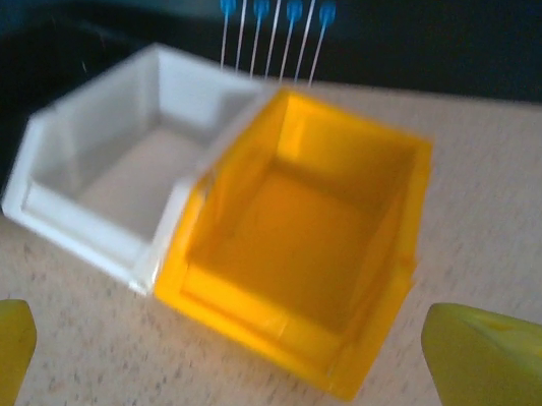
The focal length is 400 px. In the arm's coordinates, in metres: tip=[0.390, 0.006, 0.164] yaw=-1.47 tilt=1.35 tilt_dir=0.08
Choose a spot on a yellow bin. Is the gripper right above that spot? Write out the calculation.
Yellow bin: at (303, 240)
Spot straight below the gripper: below the image
Error right in the image ≈ 0.073 m
Error up in the image ≈ 0.152 m
Image right, in the arm's axes = (cos(yaw), sin(yaw)) = (cos(-1.47), sin(-1.47)) = (0.101, -0.995)
Image up, in the arm's axes = (-sin(yaw), cos(yaw)) = (0.995, 0.101)
Move = error right × image right + error up × image up = 0.073 × (0.101, -0.995) + 0.152 × (0.995, 0.101) = (0.159, -0.057) m
Goal = tip + move = (0.390, 0.006) + (0.159, -0.057) = (0.549, -0.051) m
Distance to move = √(0.159² + (-0.057)²) = 0.169 m
Lined up (within 0.02 m)? 0.169 ≥ 0.02, so no
